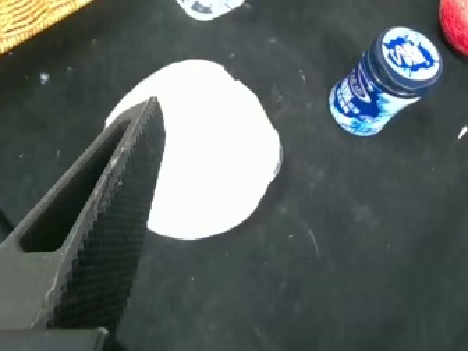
* **the small blue-capped bottle near x=396, y=71 grasp width (cm):** 4.3
* **the small blue-capped bottle near x=396, y=71 depth estimate (cm):** 27.7
* **the small blue-capped bottle near x=396, y=71 length (cm):** 8.7
